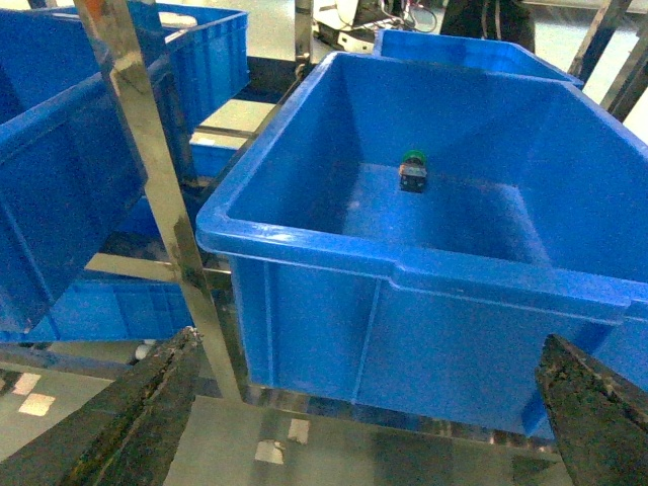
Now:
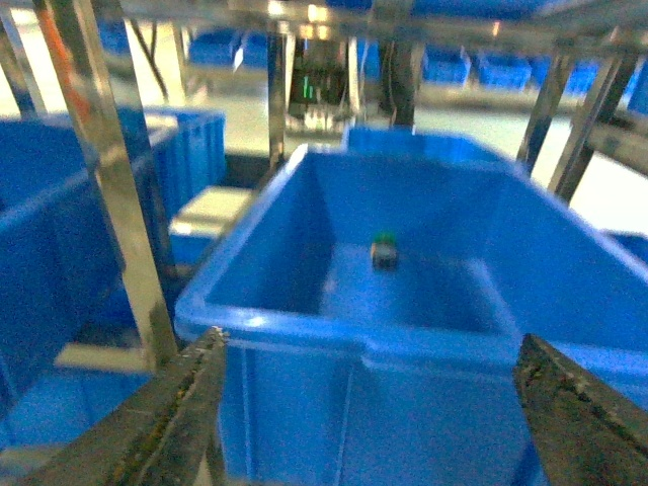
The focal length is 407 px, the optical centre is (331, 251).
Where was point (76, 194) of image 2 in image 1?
[92, 98]
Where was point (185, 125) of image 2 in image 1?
[205, 26]
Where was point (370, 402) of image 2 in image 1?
[393, 322]
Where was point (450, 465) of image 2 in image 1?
[468, 385]
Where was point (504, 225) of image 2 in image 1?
[546, 146]
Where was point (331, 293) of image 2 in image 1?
[356, 212]
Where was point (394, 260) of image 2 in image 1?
[423, 181]
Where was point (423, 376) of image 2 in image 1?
[451, 299]
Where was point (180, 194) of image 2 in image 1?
[201, 103]
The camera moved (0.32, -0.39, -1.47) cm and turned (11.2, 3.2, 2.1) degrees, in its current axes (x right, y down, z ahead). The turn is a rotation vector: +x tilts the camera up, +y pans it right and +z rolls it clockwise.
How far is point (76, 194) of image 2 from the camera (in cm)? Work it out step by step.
In image 1: (92, 98)
Lens distortion: small
Corrected for the turn = (92, 98) rotated by (-11.2, -3.2, -2.1) degrees = (70, 189)
Disparity in x = 70 - 76 = -6 px, too small to triangulate
Depth by eye ~ 41.9 cm
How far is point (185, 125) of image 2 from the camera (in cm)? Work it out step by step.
In image 1: (205, 26)
Lens distortion: small
Corrected for the turn = (205, 26) rotated by (-11.2, -3.2, -2.1) degrees = (185, 122)
Disparity in y = 122 - 125 = -3 px, too small to triangulate
Depth by eye ~ 80.6 cm
